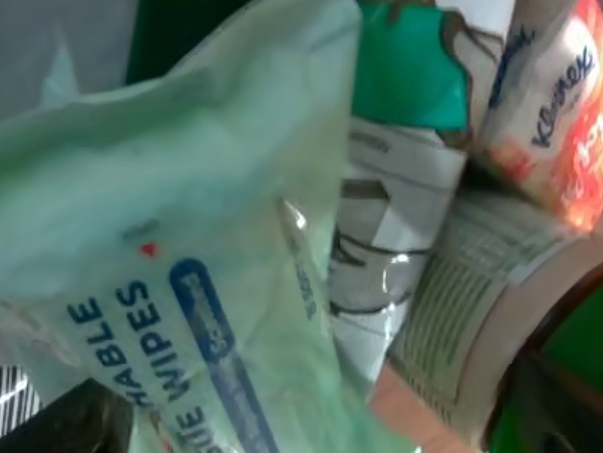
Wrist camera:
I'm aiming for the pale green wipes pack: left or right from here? Left
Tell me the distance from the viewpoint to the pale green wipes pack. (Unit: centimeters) Roughly 5.9 centimeters
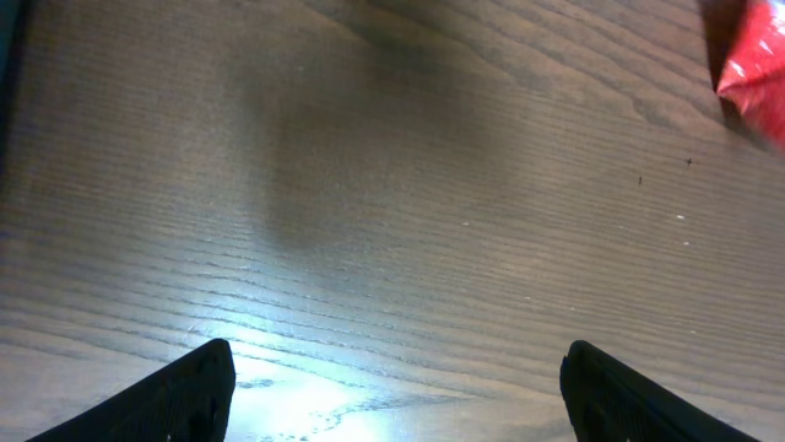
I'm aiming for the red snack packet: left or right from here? Right
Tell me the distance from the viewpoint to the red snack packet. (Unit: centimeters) Roughly 25.9 centimeters
